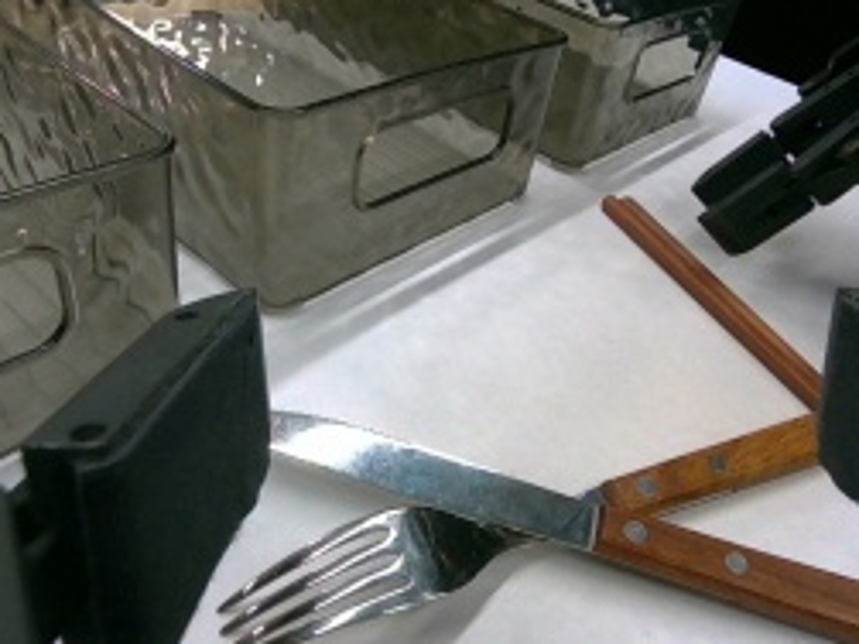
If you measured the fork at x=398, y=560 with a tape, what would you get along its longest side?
6.4 cm

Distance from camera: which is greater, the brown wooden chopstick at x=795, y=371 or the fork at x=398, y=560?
the brown wooden chopstick

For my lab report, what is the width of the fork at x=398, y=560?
2.3 cm

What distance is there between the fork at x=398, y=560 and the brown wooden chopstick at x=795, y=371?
17.0 cm

